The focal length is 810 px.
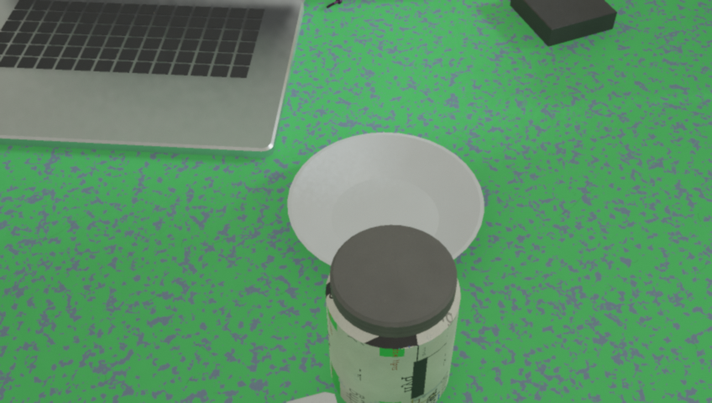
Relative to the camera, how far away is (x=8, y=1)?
860mm

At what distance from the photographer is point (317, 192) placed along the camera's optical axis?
670 mm

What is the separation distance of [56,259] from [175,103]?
7.33 inches

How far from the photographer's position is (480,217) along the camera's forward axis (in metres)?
0.633

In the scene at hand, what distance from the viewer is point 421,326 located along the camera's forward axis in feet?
1.537

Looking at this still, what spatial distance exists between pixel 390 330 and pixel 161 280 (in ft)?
0.772

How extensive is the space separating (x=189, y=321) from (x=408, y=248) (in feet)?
0.643

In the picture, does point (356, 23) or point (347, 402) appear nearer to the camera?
point (347, 402)

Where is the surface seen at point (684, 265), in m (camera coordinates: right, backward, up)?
(0.256, -0.631, -0.050)

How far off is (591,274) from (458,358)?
13.2 cm

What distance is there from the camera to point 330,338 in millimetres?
519

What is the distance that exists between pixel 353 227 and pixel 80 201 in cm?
23.2

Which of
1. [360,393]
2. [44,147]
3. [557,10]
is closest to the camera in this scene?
[360,393]

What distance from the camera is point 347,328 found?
0.482 m

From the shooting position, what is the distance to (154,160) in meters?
0.715

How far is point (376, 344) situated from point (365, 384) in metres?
0.050

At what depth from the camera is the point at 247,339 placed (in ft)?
1.938

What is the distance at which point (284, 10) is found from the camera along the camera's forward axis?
33.21 inches

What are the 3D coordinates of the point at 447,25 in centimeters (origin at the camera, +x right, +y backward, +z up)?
(9.6, -84.3, 18.3)

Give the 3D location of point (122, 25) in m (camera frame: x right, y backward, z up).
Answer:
(-0.239, -0.827, 0.179)

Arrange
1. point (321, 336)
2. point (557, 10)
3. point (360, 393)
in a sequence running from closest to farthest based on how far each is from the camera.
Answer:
point (360, 393), point (321, 336), point (557, 10)

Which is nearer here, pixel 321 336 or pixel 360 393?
pixel 360 393
